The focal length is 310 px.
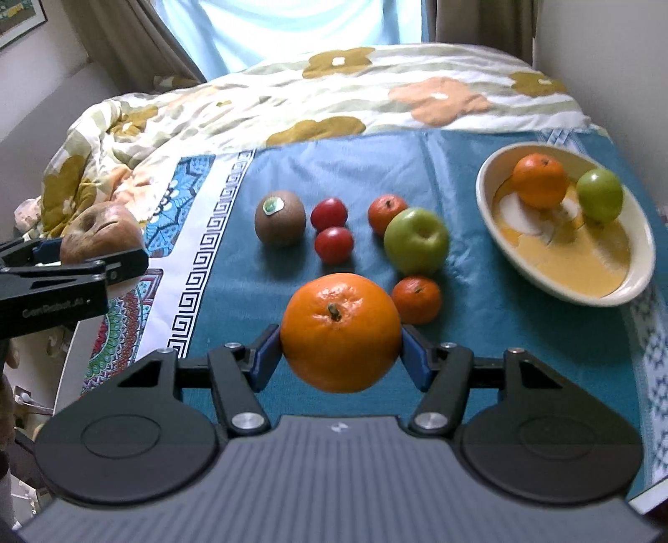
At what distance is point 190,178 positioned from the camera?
1.298 feet

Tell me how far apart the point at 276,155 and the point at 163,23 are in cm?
146.7

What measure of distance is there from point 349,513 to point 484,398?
0.185 m

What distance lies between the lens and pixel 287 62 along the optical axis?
3.513 ft

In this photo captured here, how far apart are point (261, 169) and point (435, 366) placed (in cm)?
34.3

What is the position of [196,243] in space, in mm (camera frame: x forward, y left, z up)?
(317, 155, 14)

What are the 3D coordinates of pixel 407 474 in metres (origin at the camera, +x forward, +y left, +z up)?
(0.042, -0.012, -0.036)

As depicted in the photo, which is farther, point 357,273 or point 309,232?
point 309,232

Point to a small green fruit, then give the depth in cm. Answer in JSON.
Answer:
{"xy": [600, 199], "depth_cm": 21.4}

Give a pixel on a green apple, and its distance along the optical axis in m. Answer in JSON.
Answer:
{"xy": [416, 240], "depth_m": 0.218}

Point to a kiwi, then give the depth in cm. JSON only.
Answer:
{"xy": [280, 221], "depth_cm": 26.9}

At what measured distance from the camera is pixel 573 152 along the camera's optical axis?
0.262m

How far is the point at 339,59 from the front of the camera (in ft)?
3.289

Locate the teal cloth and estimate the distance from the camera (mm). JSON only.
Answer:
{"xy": [363, 175], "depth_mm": 335}

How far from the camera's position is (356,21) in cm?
119.6

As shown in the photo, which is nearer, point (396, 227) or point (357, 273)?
point (396, 227)

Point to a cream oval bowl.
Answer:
(626,288)

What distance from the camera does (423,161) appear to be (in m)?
0.333

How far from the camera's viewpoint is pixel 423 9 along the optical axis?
1067 mm

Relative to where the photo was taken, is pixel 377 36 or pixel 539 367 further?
pixel 377 36

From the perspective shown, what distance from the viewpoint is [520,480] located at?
0.035 m

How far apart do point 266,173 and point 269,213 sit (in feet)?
0.388
